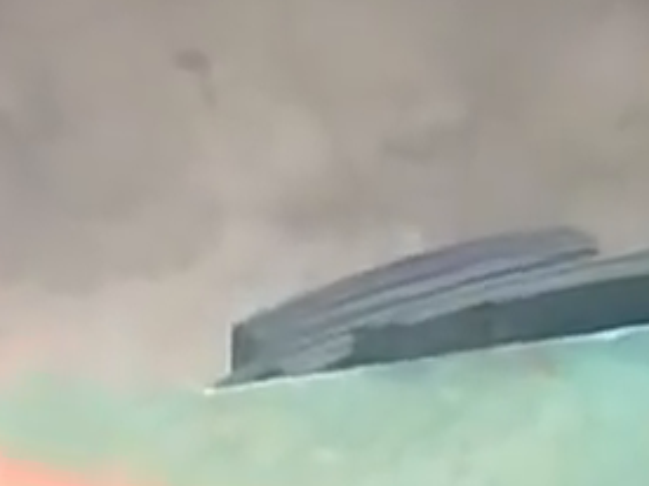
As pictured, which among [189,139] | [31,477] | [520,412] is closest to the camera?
[31,477]

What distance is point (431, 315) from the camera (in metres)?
0.59

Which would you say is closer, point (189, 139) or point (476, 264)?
point (476, 264)

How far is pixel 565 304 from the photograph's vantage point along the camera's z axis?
0.59 metres

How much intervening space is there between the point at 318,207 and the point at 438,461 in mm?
1174

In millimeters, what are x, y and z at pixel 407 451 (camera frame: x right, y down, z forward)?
(29, 74, 561)

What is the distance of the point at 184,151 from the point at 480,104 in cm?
32.4

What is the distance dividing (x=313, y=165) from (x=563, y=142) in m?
0.27

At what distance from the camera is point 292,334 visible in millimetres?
591

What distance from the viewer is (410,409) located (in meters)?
0.57

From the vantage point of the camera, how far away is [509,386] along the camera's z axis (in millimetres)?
578

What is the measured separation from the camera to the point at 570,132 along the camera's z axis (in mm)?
1715

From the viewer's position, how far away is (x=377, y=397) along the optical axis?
1.881 ft

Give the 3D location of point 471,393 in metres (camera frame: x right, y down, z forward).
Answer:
(0.053, 0.055, 0.576)

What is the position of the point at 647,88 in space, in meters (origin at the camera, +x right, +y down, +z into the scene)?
(0.373, -0.180, 1.816)

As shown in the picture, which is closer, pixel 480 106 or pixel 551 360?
pixel 551 360

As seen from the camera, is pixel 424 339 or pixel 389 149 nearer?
pixel 424 339

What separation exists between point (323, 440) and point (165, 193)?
1.18 metres

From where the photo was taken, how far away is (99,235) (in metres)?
1.72

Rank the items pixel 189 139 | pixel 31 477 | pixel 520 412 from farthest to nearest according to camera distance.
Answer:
pixel 189 139
pixel 520 412
pixel 31 477

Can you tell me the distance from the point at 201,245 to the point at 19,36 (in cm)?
34.2

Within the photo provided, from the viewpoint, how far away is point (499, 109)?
1.72 meters

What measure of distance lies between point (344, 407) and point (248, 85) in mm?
1288
